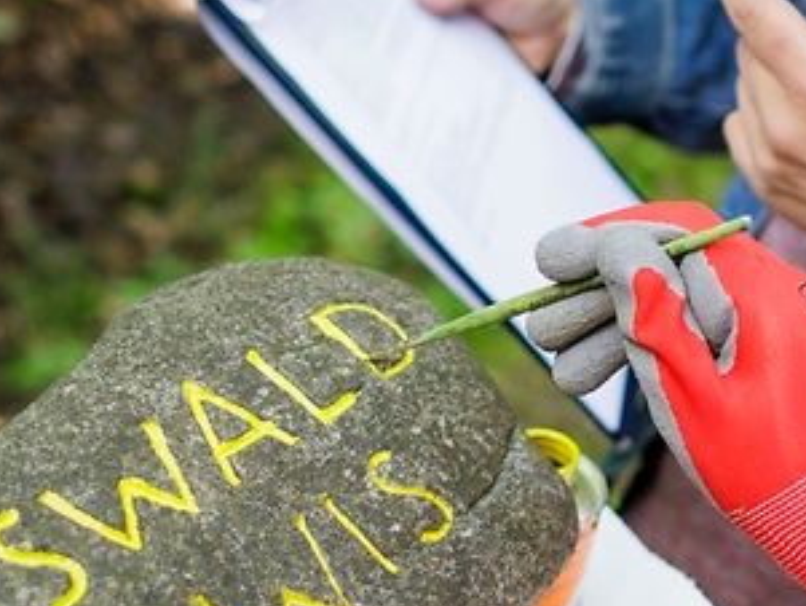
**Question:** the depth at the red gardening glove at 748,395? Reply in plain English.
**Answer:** 90.6 centimeters or so.

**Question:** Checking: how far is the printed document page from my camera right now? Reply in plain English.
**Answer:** I'd estimate 106.5 centimeters.

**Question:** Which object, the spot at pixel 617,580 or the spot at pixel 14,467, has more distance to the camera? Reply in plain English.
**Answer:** The spot at pixel 617,580 is the more distant one.

